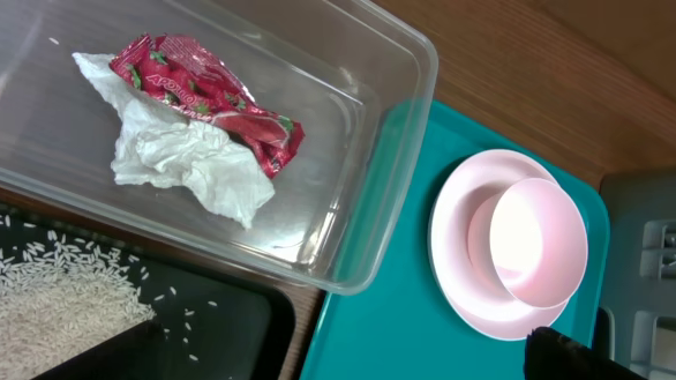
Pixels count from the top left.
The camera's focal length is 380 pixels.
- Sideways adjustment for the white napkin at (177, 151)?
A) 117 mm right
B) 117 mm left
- B)
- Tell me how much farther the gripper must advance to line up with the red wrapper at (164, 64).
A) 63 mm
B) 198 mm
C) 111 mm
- B)
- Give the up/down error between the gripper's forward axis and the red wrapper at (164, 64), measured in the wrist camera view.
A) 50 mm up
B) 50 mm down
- A)
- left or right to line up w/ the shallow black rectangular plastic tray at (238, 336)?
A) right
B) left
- B)
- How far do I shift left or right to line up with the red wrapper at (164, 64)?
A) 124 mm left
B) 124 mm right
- A)
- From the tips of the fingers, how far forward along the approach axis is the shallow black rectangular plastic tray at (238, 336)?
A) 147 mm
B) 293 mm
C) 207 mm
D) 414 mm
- A)
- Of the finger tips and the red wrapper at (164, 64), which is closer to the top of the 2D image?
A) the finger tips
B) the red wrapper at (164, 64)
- B)
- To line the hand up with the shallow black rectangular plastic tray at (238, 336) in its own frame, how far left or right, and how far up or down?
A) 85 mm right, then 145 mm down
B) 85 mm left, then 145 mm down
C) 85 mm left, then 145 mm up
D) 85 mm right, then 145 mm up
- B)
